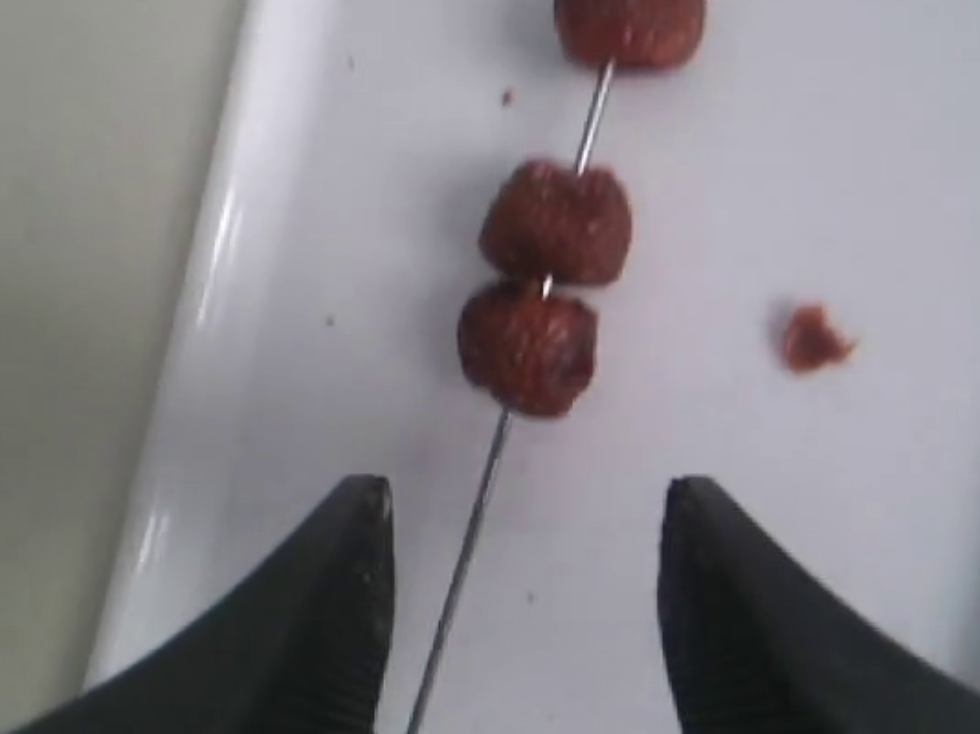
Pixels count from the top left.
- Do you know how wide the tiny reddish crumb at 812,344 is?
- 1 centimetre.
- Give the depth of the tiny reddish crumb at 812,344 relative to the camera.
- 16 centimetres.
